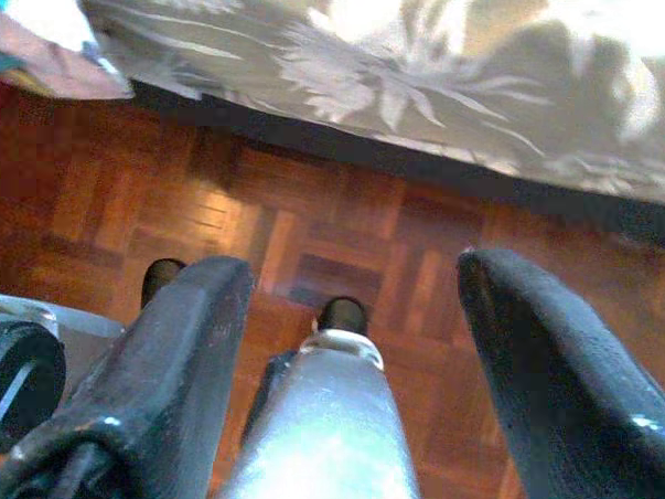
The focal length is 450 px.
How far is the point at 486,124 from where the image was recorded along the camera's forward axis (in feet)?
1.22

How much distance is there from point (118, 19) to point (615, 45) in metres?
0.35

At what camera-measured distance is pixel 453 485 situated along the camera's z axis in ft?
2.26

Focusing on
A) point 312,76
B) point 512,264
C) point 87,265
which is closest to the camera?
point 512,264

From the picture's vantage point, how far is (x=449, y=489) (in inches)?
27.12

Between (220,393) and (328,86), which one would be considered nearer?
(220,393)

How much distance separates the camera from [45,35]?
274 mm

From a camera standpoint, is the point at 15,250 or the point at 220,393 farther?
the point at 15,250

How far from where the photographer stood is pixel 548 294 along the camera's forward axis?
0.07 metres

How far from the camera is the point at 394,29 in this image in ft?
0.93

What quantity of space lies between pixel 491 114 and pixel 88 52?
1.008 ft

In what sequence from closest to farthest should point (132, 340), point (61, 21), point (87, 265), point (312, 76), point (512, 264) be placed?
point (132, 340) < point (512, 264) < point (61, 21) < point (312, 76) < point (87, 265)

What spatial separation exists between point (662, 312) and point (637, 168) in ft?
1.41

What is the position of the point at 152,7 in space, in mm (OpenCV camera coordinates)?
(-130, -175, 315)

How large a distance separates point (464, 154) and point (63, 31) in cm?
34.9

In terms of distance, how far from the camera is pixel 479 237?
2.251 ft

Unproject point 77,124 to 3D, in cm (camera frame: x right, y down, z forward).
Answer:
(-38.6, -19.0, 66.2)

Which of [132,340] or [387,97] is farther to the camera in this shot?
[387,97]

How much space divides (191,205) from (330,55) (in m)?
0.41

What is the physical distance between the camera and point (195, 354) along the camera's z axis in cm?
6.4

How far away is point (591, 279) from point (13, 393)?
738 millimetres

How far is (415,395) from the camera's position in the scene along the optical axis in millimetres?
687

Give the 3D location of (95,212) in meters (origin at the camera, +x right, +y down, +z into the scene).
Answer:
(-0.363, -0.057, 0.672)
